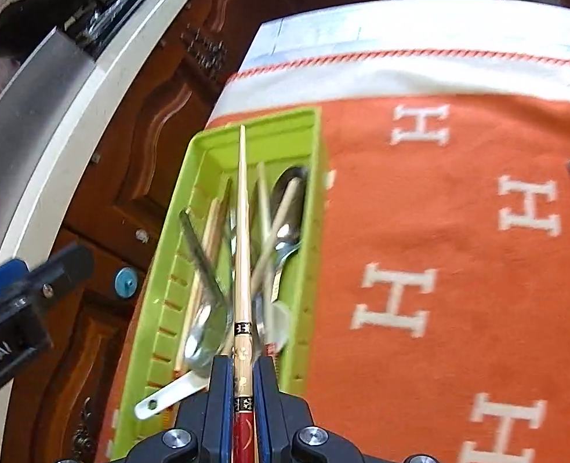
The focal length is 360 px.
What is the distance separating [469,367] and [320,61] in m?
0.329

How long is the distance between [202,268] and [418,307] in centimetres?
16.0

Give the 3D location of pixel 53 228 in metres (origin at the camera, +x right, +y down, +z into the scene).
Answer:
(-0.233, -0.010, 0.308)

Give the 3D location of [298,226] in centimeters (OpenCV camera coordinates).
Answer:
(1.0, -0.4, 25.5)

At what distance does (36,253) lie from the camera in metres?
0.288

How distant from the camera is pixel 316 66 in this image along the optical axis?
0.363 meters

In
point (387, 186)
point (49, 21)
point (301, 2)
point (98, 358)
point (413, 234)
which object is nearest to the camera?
point (413, 234)

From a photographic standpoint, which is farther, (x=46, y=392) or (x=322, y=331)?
(x=46, y=392)

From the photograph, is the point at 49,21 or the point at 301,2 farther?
the point at 301,2

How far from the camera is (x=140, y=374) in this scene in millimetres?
218

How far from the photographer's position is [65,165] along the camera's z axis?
324mm

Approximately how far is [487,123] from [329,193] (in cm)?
15.0

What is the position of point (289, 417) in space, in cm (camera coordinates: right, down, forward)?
(0.2, 4.8, 8.3)

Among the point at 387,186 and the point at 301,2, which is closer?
the point at 387,186

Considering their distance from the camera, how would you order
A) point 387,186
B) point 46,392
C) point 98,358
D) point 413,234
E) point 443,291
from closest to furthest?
point 443,291 < point 413,234 < point 387,186 < point 46,392 < point 98,358

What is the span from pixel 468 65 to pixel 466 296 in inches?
8.94

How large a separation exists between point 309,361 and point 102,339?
29.3 cm

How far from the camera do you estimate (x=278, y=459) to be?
68mm

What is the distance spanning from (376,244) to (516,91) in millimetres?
203

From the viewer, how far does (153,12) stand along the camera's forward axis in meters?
0.445

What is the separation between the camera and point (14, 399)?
0.258 metres

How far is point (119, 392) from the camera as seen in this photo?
27.1cm

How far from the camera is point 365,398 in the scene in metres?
0.197
